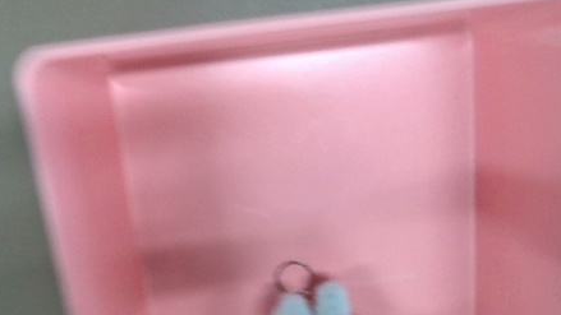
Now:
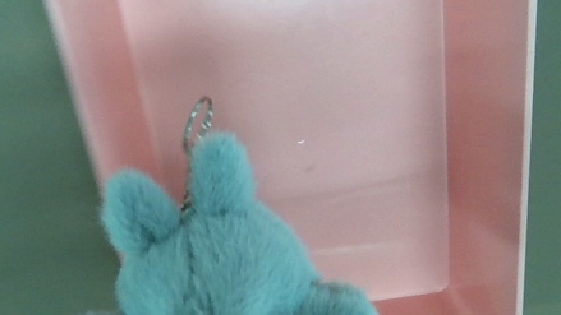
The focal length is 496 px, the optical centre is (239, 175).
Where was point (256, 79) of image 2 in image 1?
[259, 198]
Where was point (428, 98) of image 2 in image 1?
[448, 228]
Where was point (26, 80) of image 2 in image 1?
[1, 185]
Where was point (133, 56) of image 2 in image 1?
[124, 166]
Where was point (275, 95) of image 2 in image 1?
[279, 216]
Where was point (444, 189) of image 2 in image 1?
out of view
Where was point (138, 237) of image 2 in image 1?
moved
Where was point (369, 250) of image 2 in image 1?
out of view
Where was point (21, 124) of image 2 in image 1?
out of view
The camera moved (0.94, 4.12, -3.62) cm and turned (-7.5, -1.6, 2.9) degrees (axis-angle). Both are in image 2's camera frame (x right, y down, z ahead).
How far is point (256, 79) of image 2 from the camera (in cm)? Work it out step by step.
Same point in image 1: (259, 198)
Lens distortion: small
Without the rotation = (259, 198) rotated by (7.5, 1.6, -2.9) degrees = (272, 132)
Disparity in y = 132 - 79 = 53 px
Pixels from centre = 132 - 175 = -43 px
Depth = (focal length * move down - pixels from centre * move ahead) / disparity = (496 * 4.12 - (-43) * (-3.62)) / 53 = (2043.52 - 155.66) / 53 = 1887.86 / 53 = 35.6 cm
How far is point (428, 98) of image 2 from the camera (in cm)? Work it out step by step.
Same point in image 1: (448, 228)
Lens distortion: small
Without the rotation = (448, 228) rotated by (7.5, 1.6, -2.9) degrees = (464, 152)
Disparity in y = 152 - 98 = 54 px
Pixels from centre = 152 - 175 = -23 px
Depth = (focal length * move down - pixels from centre * move ahead) / disparity = (496 * 4.12 - (-23) * (-3.62)) / 54 = (2043.52 - 83.26) / 54 = 1960.26 / 54 = 36.3 cm
